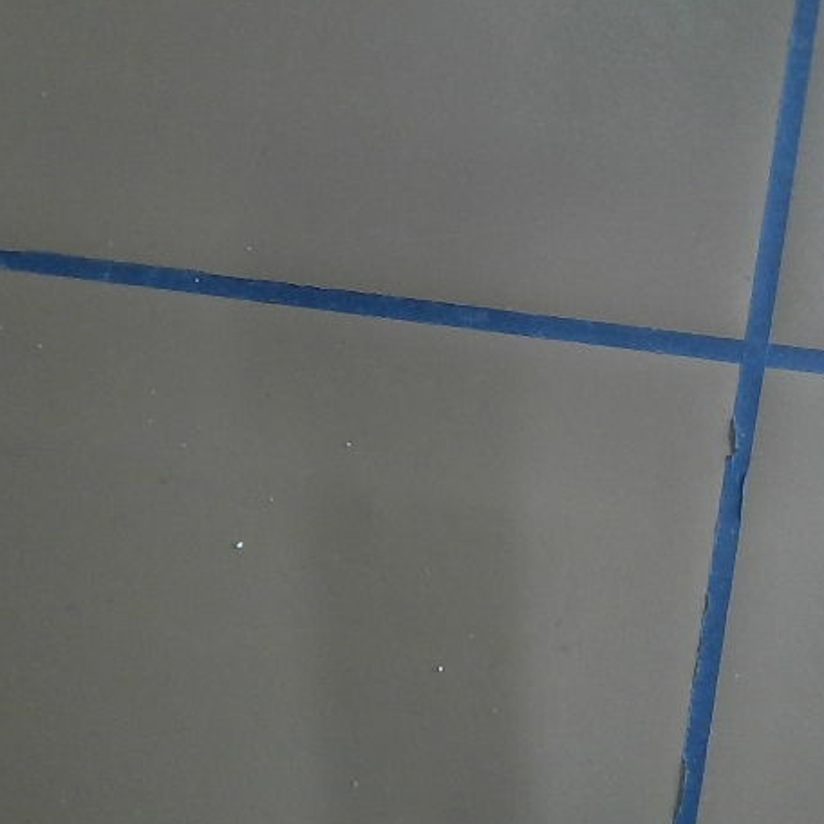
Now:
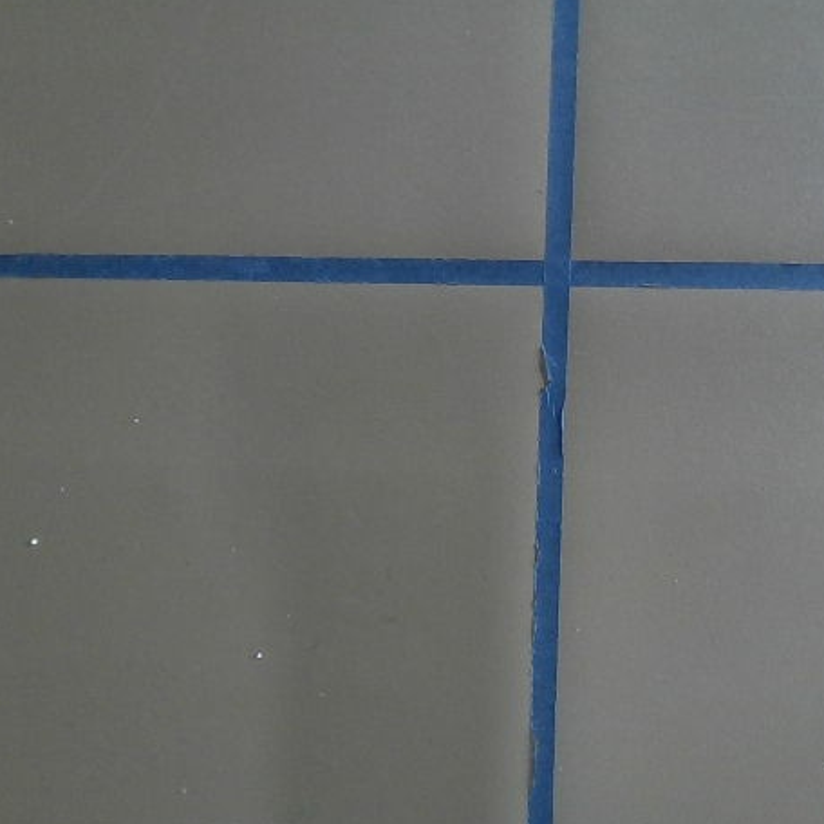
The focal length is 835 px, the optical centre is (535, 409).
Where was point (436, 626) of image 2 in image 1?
[606, 659]
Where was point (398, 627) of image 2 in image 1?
[571, 657]
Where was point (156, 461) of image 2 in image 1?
[363, 483]
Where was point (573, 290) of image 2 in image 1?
[768, 370]
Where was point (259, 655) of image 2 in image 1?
[440, 668]
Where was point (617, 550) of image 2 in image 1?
[780, 608]
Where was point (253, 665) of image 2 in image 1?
[434, 678]
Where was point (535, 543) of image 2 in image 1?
[706, 594]
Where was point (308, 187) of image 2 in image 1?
[533, 248]
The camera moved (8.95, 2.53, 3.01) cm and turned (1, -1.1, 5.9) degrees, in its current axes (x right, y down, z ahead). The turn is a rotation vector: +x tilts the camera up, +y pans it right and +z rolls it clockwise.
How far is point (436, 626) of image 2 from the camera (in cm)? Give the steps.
Match in image 1: (606, 659)
Lens distortion: small
Corrected for the turn = (606, 659) rotated by (-1, 1.1, -5.9) degrees = (649, 666)
Shift in x = 649 − 436 = 213 px
Pixels from centre = 649 − 535 = 114 px
Depth = (focal length × move right − pixels from centre × move ahead) ÷ shift = (835 × 8.95 − 114 × 3.01) ÷ 213 = (7473.25 − 343.14) ÷ 213 = 7130.11 ÷ 213 = 33.5 cm
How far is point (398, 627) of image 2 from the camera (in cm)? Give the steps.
Match in image 1: (571, 657)
Lens distortion: small
Corrected for the turn = (571, 657) rotated by (-1, 1.1, -5.9) degrees = (614, 667)
Shift in x = 614 − 398 = 216 px
Pixels from centre = 614 − 535 = 79 px
Depth = (focal length × move right − pixels from centre × move ahead) ÷ shift = (835 × 8.95 − 79 × 3.01) ÷ 216 = (7473.25 − 237.79) ÷ 216 = 7235.46 ÷ 216 = 33.5 cm
